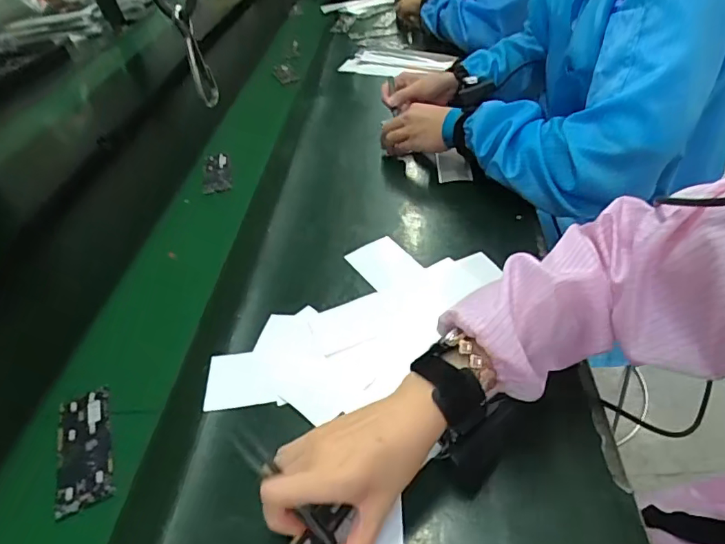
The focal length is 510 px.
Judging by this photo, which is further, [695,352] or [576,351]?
[576,351]

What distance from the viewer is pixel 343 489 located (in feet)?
1.07

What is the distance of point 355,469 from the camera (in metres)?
0.33

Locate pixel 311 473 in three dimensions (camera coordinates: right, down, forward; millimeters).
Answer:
(-32, 129, 328)

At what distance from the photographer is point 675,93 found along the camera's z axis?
0.47m

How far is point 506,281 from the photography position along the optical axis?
0.38m

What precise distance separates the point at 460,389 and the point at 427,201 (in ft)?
1.17

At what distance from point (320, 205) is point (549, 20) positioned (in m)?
0.45

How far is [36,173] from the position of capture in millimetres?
1467

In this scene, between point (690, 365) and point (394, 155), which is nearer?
point (690, 365)

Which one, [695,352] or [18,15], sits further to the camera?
[18,15]

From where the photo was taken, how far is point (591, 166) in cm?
52.0

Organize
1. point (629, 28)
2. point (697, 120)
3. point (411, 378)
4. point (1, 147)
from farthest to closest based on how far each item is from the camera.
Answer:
point (1, 147), point (697, 120), point (629, 28), point (411, 378)

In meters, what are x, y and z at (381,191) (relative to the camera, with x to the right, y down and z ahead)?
(0.028, -0.113, 0.711)

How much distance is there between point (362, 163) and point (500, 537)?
21.90 inches

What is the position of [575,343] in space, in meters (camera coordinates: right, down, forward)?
(0.170, 0.057, 0.389)

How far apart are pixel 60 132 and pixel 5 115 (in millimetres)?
182

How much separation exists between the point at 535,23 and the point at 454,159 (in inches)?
11.58

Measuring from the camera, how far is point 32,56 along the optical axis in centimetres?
134.0

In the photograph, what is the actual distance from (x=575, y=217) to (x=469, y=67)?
32.8 cm

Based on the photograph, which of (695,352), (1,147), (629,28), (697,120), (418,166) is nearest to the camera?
(695,352)

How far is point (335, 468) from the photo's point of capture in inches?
12.97

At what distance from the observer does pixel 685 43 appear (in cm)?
44.2
